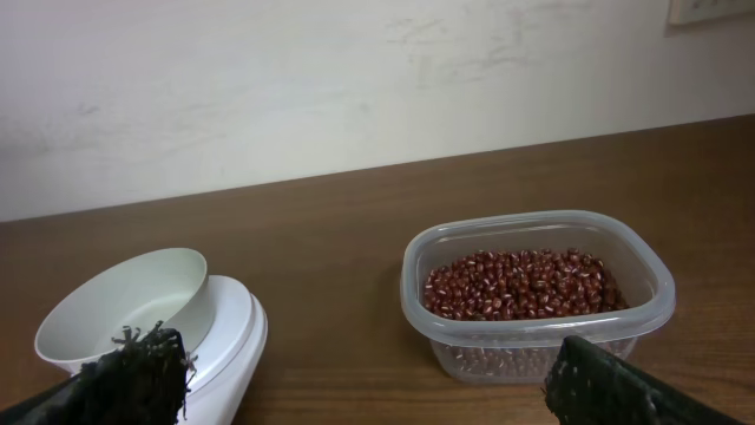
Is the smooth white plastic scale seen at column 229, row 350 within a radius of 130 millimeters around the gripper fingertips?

nope

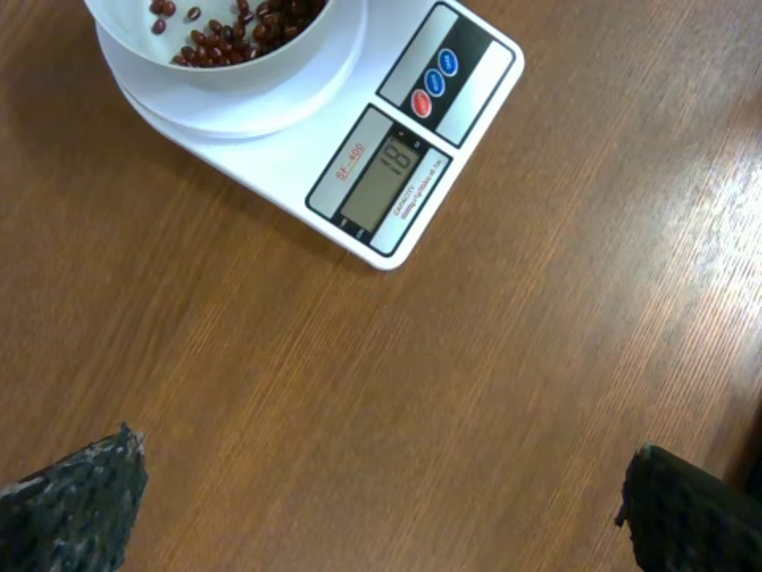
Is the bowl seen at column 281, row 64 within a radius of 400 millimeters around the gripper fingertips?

yep

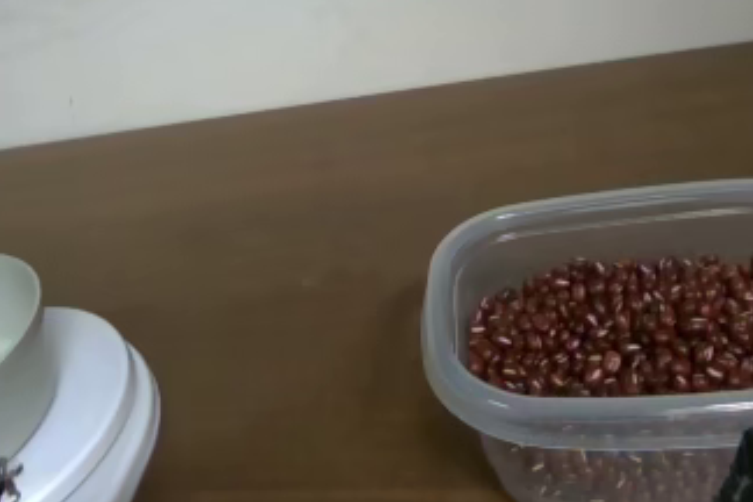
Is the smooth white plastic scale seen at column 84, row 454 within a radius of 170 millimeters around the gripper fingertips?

nope

